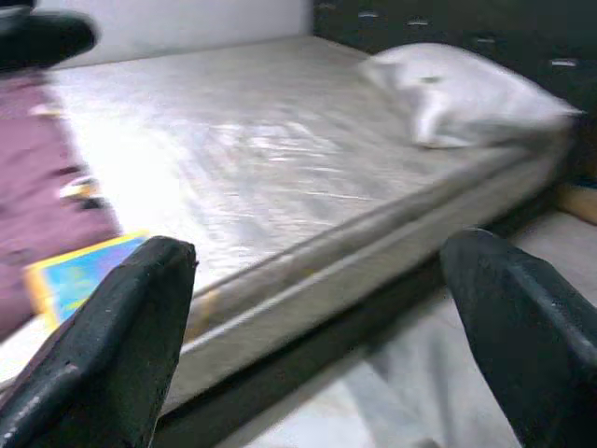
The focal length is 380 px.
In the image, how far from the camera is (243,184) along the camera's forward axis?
0.807 m

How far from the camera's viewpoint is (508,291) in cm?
7.4

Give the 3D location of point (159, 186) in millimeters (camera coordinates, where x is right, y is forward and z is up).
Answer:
(-293, 795, 70)

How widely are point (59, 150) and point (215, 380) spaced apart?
0.678 meters

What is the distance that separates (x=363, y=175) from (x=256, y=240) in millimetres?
308

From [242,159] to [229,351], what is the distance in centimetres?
44.7

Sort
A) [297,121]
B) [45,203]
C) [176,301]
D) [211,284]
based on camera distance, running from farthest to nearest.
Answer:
[297,121]
[45,203]
[211,284]
[176,301]

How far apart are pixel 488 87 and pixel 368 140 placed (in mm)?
319

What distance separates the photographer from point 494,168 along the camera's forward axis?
92.7 centimetres

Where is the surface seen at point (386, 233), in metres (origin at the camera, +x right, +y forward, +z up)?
(0.177, 0.760, -0.029)

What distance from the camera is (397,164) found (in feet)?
2.896

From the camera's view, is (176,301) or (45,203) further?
(45,203)

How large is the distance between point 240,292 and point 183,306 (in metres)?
0.525

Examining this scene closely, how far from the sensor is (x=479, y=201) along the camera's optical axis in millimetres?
928

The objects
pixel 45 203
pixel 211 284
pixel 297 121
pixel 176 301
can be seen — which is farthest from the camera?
pixel 297 121

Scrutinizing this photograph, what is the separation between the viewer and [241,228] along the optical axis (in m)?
0.693

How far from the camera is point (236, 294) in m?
0.602

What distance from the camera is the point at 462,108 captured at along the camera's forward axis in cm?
91.5

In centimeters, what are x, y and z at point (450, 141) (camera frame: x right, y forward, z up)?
(37.5, 93.4, 19.3)

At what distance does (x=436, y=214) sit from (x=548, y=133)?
42.1 cm

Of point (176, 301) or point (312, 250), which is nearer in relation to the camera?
point (176, 301)

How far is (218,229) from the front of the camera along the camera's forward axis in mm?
689
